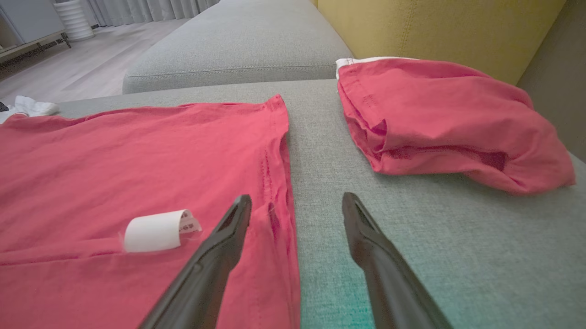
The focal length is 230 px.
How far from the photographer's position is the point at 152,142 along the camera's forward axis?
192mm

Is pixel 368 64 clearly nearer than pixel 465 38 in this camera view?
Yes

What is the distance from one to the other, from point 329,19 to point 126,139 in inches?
38.41

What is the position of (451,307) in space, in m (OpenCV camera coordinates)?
(0.075, 0.059, 0.104)

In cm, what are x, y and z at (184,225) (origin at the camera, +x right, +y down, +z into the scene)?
(-5.9, 2.3, 12.1)

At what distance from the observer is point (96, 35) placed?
247.0 centimetres

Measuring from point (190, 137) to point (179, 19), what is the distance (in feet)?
12.004

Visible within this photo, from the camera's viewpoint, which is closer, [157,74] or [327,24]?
[157,74]

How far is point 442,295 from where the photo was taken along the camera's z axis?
0.108 m

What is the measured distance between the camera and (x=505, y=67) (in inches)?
16.34

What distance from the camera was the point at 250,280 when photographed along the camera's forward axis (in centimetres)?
10.9

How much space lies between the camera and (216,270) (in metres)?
0.072

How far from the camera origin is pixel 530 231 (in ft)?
0.433

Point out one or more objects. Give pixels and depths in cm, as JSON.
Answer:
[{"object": "yellow backrest", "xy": [435, 27], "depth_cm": 37.0}, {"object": "red cloth", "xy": [114, 173], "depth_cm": 16.4}]

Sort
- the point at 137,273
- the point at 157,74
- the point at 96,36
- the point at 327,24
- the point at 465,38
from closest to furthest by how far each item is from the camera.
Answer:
the point at 137,273
the point at 465,38
the point at 157,74
the point at 327,24
the point at 96,36

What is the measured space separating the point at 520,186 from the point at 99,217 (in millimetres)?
265

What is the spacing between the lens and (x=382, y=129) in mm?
160

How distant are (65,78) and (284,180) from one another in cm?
219.7
